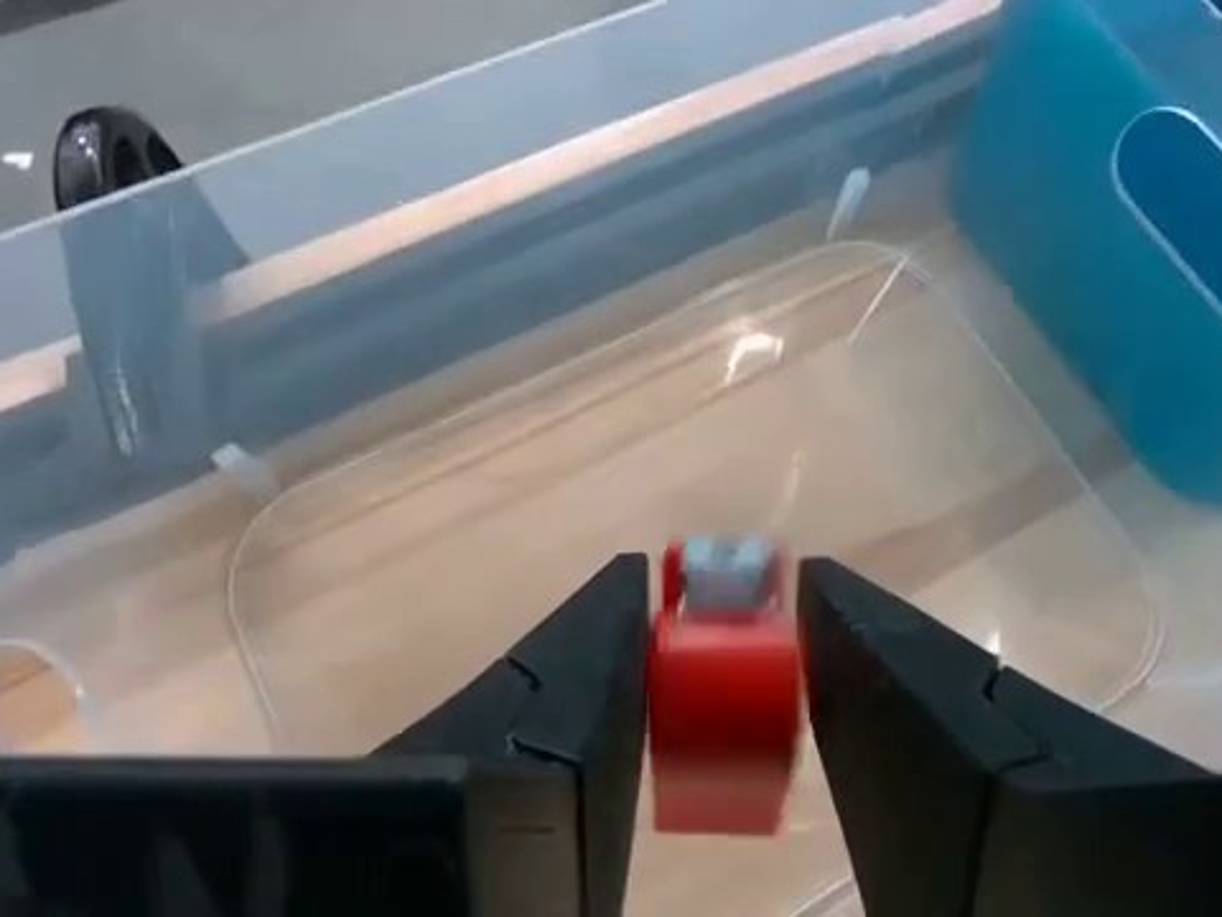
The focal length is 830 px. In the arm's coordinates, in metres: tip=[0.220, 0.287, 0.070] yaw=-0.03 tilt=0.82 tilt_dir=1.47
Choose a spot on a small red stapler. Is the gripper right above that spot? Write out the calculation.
Small red stapler: at (721, 694)
Spot straight below the gripper: (729, 610)
Error right in the image ≈ -0.005 m
Error up in the image ≈ -0.014 m
Image right, in the arm's axes = (cos(yaw), sin(yaw)) = (cos(-0.03), sin(-0.03)) = (1.000, -0.030)
Image up, in the arm's axes = (-sin(yaw), cos(yaw)) = (0.030, 1.000)
Move = error right × image right + error up × image up = -0.005 × (1.000, -0.030) + (-0.014) × (0.030, 1.000) = (-0.005, -0.014) m
New position = tip + move = (0.220, 0.287) + (-0.005, -0.014) = (0.215, 0.273) m
Length of the move = √((-0.005)² + (-0.014)²) = 0.015 m
Lined up (within 0.02 m)? 0.015 < 0.02, so yes
